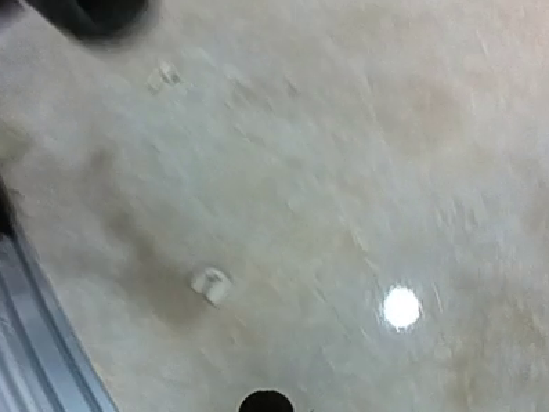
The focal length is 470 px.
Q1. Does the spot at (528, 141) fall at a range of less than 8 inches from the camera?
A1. No.

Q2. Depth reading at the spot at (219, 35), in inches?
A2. 16.5 inches.

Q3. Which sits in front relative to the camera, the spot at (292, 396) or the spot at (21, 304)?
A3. The spot at (292, 396).

